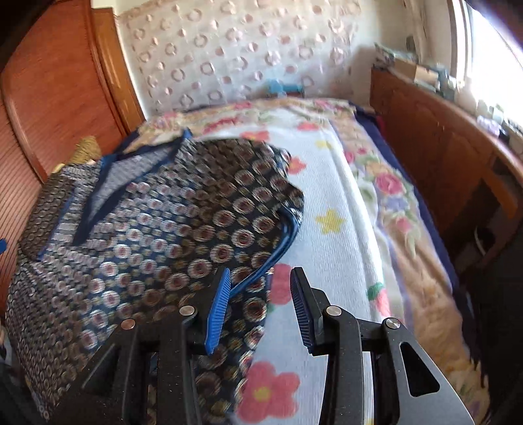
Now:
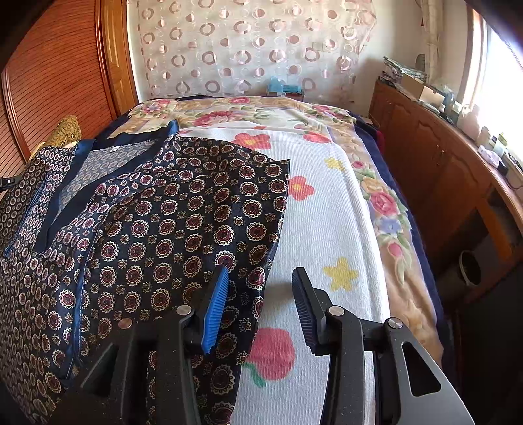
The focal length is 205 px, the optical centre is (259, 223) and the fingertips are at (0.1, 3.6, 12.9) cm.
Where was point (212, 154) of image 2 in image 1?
[222, 150]
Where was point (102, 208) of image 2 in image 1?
[135, 202]
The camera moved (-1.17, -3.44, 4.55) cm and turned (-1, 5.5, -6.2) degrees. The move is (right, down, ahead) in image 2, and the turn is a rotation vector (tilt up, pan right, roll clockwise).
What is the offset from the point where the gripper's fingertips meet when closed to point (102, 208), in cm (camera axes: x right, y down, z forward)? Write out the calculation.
Same point in image 1: (135, 202)
Lens distortion: too large to triangulate
Depth by eye ≈ 15.8 cm
Right of the camera ≈ -15.6 cm
Down from the camera ≈ -1.5 cm
Offset = (right, down, depth) - fingertips = (-15.6, -1.5, 15.8) - (0.1, 3.6, 12.9) = (-15.7, -5.1, 2.9) cm
Between the fingers? no
